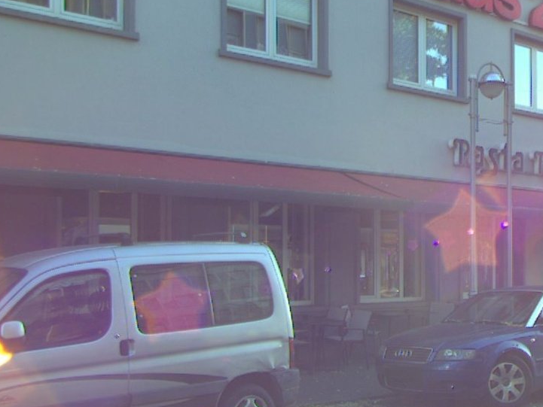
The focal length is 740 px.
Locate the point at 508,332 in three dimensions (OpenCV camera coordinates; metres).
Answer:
(2.71, 1.41, 8.14)

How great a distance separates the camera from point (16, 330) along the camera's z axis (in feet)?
17.7

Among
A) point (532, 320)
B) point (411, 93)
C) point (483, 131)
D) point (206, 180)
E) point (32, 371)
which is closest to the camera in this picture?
point (32, 371)

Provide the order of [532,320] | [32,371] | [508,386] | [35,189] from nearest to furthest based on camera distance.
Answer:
[32,371] → [508,386] → [532,320] → [35,189]

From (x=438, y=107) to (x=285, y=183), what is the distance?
5315mm

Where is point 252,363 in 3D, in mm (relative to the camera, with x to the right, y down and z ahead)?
(-154, 1335, 6395)

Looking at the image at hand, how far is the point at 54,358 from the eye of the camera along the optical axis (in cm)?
549

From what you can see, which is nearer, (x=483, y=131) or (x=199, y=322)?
(x=199, y=322)

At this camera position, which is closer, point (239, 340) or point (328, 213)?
point (239, 340)

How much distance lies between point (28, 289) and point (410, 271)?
9.51m

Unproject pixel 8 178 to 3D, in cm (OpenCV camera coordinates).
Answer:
(-269, -23, 809)

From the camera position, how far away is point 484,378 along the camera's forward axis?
8.05m

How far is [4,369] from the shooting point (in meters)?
5.27

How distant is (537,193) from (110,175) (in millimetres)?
8976

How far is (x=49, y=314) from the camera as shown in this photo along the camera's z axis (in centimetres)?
699

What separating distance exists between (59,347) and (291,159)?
7.02m

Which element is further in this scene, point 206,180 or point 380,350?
point 206,180

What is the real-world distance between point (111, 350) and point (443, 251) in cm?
937

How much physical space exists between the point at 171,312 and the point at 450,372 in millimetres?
3114

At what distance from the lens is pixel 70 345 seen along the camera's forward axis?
557cm

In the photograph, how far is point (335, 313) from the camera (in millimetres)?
11776

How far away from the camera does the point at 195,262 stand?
20.7ft

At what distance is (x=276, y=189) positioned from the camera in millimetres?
9724
